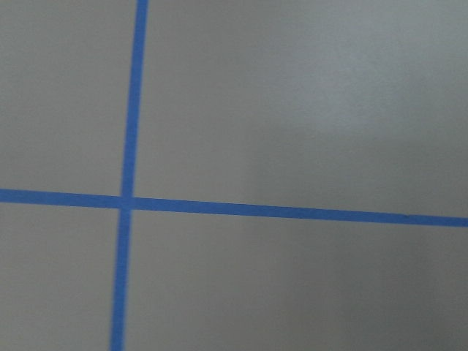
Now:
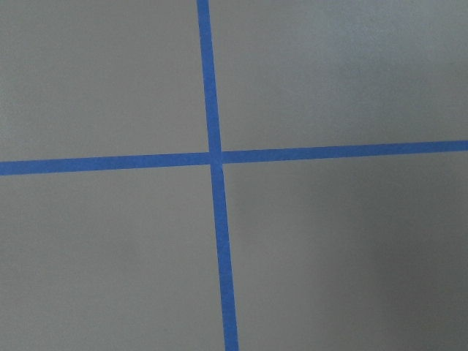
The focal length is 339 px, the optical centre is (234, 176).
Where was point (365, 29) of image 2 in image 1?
[297, 95]
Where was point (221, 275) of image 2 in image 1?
[108, 320]
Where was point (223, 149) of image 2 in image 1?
[134, 193]
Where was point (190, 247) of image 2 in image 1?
[81, 288]
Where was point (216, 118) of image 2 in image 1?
[132, 162]
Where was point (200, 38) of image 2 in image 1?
[132, 82]
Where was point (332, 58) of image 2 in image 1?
[259, 118]
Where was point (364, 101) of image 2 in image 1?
[284, 163]
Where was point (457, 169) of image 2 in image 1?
[364, 240]
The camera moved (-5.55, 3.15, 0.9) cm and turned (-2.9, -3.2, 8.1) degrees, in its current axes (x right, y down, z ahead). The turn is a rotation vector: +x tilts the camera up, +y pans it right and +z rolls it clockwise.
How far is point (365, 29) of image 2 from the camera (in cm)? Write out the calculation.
Match in image 1: (297, 95)
Lens distortion: small
Corrected for the turn = (297, 95) rotated by (2.9, 3.2, -8.1) degrees = (304, 66)
Shift in x = 304 - 365 = -61 px
Pixels from centre = 304 - 234 = 70 px
Depth = (focal length * move right - pixels from centre * move ahead) / shift = (339 * (-5.55) - 70 * 0.9) / (-61) = (-1881.45 - 63) / (-61) = -1944.45 / (-61) = 31.9 cm
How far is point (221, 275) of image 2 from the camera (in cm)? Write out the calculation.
Match in image 1: (108, 320)
Lens distortion: small
Corrected for the turn = (108, 320) rotated by (2.9, 3.2, -8.1) degrees = (151, 312)
Shift in x = 151 - 221 = -70 px
Pixels from centre = 151 - 234 = -83 px
Depth = (focal length * move right - pixels from centre * move ahead) / shift = (339 * (-5.55) - (-83) * 0.9) / (-70) = (-1881.45 - (-74.7)) / (-70) = -1806.75 / (-70) = 25.8 cm
